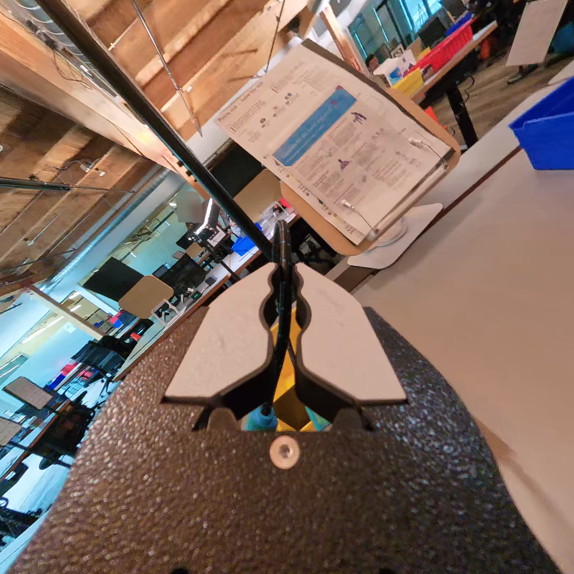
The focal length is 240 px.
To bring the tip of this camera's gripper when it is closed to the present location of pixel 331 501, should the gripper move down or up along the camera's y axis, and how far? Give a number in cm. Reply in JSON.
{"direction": "down", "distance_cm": 4.9}

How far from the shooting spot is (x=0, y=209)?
3.951 metres

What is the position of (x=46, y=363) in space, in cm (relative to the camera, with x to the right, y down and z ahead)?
(-496.2, 158.4, 497.4)

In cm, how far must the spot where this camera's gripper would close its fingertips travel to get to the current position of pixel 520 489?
27.4

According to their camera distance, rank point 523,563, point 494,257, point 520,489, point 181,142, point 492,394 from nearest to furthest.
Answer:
point 523,563 → point 520,489 → point 492,394 → point 494,257 → point 181,142

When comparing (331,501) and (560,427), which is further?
(560,427)

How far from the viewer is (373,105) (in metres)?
0.514

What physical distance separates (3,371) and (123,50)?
20.139 ft

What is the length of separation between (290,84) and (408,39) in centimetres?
686.3

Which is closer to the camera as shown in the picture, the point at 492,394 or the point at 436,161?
the point at 492,394

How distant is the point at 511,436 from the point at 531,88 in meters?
3.580

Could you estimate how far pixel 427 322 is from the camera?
1.235 feet

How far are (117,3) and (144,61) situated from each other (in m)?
0.547

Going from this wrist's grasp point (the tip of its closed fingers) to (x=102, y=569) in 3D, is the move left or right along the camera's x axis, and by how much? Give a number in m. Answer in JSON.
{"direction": "left", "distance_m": 0.027}

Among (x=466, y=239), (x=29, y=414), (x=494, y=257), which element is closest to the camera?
(x=494, y=257)

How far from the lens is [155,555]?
1.46 inches

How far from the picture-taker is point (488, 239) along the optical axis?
0.414 m

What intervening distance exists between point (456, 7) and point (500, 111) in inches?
128.18

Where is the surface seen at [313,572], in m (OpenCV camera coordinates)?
(0.004, 0.043, 0.036)

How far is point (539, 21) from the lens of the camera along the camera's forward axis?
2159 millimetres

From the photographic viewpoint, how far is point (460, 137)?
2585mm

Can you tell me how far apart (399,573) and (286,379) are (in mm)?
439

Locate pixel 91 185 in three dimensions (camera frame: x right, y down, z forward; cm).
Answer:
(-404.6, -209.5, 497.2)

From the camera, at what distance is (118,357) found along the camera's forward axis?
3.889m

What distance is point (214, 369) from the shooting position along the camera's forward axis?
0.229ft

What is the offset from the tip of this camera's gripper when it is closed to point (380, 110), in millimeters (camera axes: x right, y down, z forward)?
(198, -364, 369)

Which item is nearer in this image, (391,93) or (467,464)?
(467,464)
